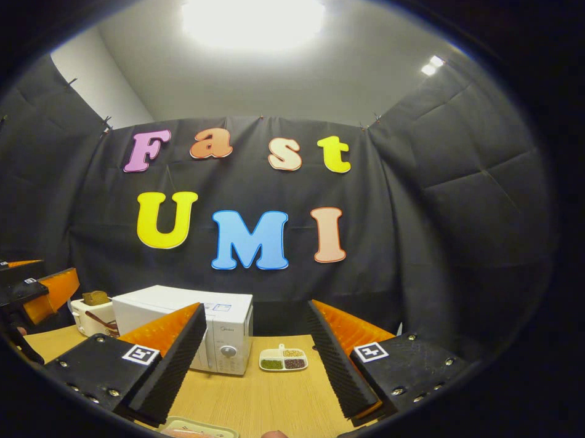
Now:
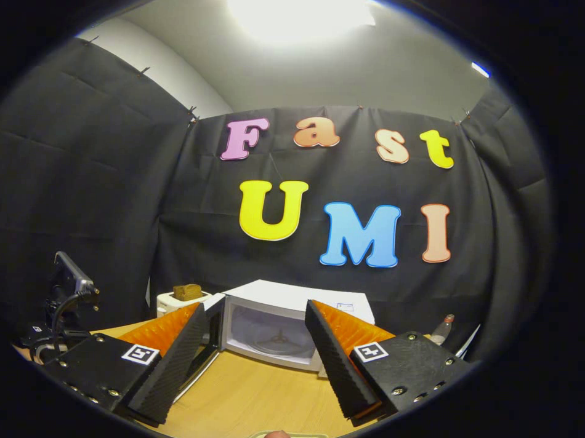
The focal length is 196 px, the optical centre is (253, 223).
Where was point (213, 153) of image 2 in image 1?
[117, 165]
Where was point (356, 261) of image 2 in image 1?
[247, 265]
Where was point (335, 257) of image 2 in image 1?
[226, 261]
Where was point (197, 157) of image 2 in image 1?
[103, 169]
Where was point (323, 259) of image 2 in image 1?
[214, 264]
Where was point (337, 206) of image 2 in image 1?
[224, 214]
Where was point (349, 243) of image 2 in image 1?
[238, 248]
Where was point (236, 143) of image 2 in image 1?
[139, 155]
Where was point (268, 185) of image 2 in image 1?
[162, 196]
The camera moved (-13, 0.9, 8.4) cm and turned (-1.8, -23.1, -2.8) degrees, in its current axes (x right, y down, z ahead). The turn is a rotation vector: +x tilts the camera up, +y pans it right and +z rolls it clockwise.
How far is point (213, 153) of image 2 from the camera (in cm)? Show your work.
Same point in image 1: (117, 165)
Lens distortion: too large to triangulate
Estimated depth ≈ 109.6 cm
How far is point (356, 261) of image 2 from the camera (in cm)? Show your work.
Same point in image 1: (247, 265)
Lens distortion: too large to triangulate
Estimated depth ≈ 72.7 cm
